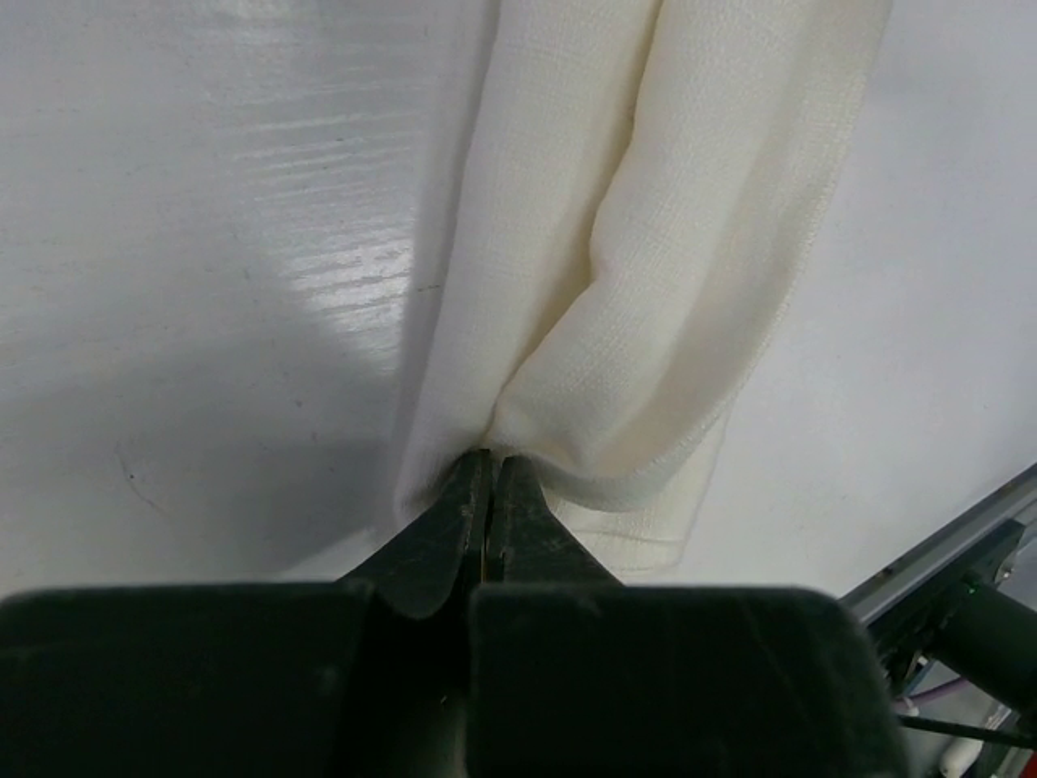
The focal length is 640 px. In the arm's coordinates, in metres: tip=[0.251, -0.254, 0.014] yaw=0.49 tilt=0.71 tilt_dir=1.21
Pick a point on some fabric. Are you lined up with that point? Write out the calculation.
Fabric: pixel (657, 153)
Spot straight below the gripper: (482, 453)
Error right in the image: about 0.037 m
Error up in the image: about 0.067 m
Image right, in the arm's axes = (cos(yaw), sin(yaw)) = (cos(0.49), sin(0.49)) = (0.882, 0.471)
Image up, in the arm's axes = (-sin(yaw), cos(yaw)) = (-0.471, 0.882)
Move = error right * image right + error up * image up = 0.037 * (0.882, 0.471) + 0.067 * (-0.471, 0.882) = (0.001, 0.077) m
New position = tip + move = (0.251, -0.254) + (0.001, 0.077) = (0.252, -0.177) m
Length of the move = sqrt(0.001^2 + 0.077^2) = 0.077 m
Lined up (within 0.02 m)? 0.077 >= 0.02, so no
